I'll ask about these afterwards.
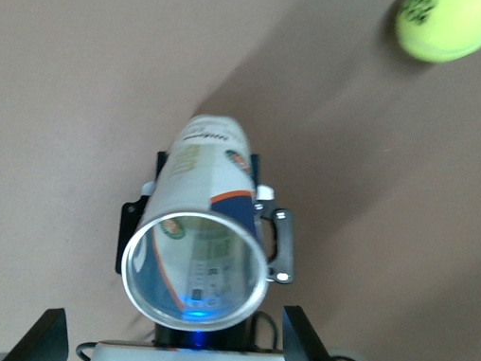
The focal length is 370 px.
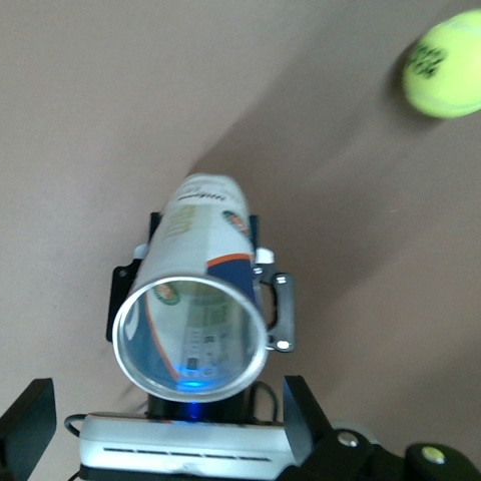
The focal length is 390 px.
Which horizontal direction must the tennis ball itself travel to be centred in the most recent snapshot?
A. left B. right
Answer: A.
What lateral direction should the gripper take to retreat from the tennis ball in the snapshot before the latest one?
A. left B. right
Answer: A.
